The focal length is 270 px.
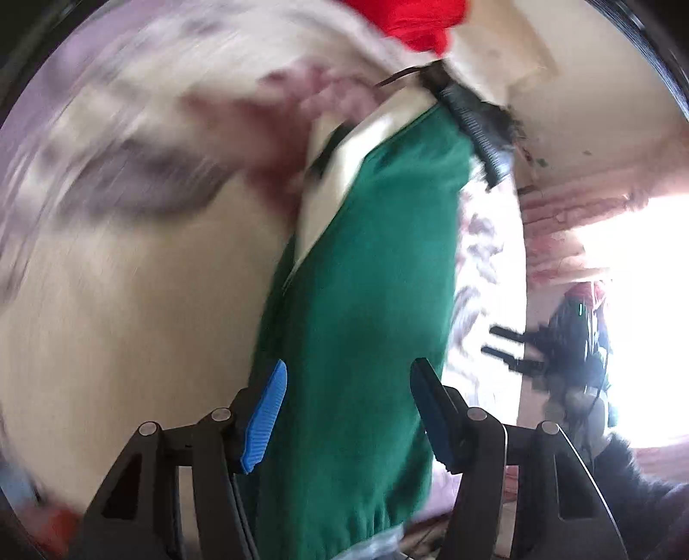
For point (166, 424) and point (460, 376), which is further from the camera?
point (460, 376)

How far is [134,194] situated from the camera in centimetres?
19.7

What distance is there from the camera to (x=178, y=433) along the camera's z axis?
0.217ft

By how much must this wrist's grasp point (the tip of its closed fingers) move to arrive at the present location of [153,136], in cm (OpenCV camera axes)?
(-22.4, -21.2, 7.7)

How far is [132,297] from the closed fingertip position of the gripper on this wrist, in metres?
0.213

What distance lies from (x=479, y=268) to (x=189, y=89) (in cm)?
62.5

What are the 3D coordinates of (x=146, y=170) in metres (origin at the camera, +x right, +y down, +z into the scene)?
(-0.213, -0.127, 0.200)

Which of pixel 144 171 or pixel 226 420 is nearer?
pixel 226 420

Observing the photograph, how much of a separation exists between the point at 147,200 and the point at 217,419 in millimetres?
250

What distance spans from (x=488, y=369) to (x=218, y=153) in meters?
0.624

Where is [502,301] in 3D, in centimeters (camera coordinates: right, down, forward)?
(39.3, 2.8, 60.0)

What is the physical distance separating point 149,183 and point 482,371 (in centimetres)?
63.3

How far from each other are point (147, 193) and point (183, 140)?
81mm

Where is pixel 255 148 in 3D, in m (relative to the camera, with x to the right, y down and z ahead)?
(-0.116, -0.176, 0.285)

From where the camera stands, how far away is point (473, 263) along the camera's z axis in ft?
1.720

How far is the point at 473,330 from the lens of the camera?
0.483 meters

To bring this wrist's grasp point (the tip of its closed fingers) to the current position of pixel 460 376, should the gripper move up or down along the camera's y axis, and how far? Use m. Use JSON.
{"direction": "down", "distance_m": 0.121}

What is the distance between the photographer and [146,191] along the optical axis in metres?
0.205

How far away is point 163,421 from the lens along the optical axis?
0.612 feet

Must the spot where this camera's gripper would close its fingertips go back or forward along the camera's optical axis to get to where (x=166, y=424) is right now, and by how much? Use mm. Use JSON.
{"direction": "forward", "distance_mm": 56}

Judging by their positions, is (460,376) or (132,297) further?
(460,376)

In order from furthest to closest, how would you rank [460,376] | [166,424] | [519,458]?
1. [460,376]
2. [166,424]
3. [519,458]

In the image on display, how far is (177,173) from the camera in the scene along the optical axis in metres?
0.223

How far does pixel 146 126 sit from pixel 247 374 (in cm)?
31.1

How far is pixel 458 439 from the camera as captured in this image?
0.069 metres

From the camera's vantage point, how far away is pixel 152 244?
0.207 metres

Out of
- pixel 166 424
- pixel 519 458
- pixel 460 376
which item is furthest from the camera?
pixel 460 376
